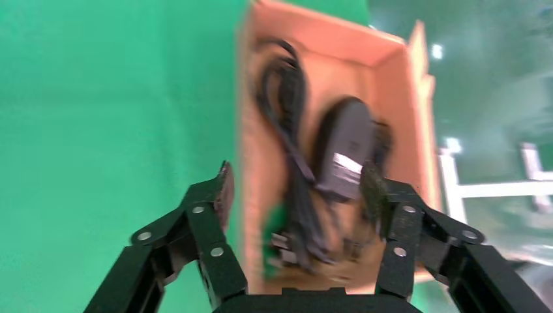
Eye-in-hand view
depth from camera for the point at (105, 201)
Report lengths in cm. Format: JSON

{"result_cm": 21.2}

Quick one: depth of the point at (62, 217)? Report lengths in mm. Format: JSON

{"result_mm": 199}

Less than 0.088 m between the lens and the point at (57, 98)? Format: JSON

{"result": false}

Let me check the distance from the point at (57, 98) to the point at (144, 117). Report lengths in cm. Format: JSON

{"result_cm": 6.0}

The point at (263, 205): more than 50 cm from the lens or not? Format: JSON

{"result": false}

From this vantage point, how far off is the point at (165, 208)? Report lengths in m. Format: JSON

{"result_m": 0.228}

